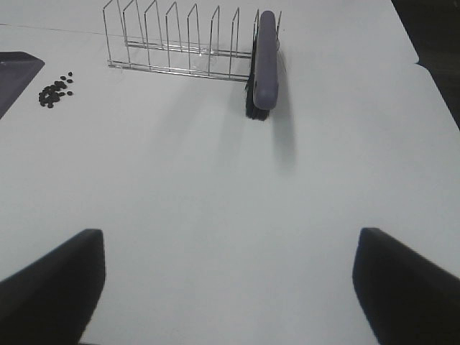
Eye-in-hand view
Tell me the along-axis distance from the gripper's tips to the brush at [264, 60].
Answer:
0.362 m
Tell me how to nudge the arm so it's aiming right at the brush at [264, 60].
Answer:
right by 0.050 m, then up by 0.028 m
